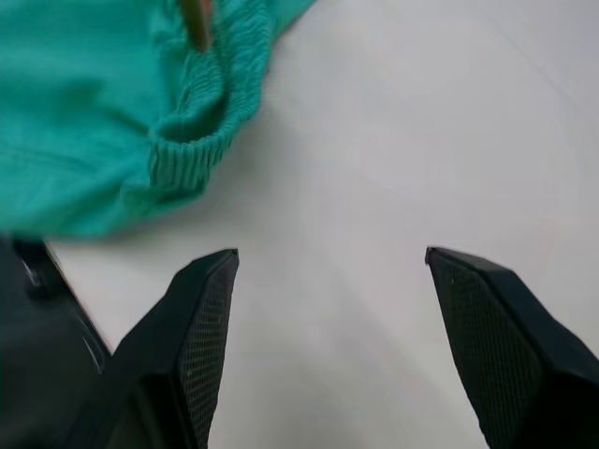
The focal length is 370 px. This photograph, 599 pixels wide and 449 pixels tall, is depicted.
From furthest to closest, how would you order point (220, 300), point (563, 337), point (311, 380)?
point (311, 380) → point (220, 300) → point (563, 337)

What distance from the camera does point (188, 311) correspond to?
0.217 ft

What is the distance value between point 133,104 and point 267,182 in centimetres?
7.5

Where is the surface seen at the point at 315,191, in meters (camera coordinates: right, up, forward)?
(0.011, 0.018, 0.199)

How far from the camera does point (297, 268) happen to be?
181mm

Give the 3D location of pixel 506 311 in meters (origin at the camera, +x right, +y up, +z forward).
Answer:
(0.038, -0.015, 0.066)

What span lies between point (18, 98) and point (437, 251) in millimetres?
190

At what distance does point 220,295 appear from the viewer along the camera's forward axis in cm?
8.2

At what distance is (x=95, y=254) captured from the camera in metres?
0.156

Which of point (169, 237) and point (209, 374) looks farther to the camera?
point (169, 237)

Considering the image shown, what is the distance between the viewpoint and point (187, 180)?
0.151m

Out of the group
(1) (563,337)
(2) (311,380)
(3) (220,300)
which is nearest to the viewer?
(1) (563,337)

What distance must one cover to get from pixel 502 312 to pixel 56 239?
0.165 metres

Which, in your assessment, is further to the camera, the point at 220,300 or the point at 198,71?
the point at 198,71

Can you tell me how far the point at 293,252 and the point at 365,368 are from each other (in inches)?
2.46

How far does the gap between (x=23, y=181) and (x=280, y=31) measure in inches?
6.47

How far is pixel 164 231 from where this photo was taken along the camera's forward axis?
16.5 cm

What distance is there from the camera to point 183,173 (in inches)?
5.84

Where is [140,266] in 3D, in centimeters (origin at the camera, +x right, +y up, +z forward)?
(-6.6, -1.8, 15.8)

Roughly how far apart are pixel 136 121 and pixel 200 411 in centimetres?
15.0

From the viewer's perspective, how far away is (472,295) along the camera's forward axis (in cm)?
7.7

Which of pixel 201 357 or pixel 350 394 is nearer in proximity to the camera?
pixel 201 357

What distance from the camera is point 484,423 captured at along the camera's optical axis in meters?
0.071
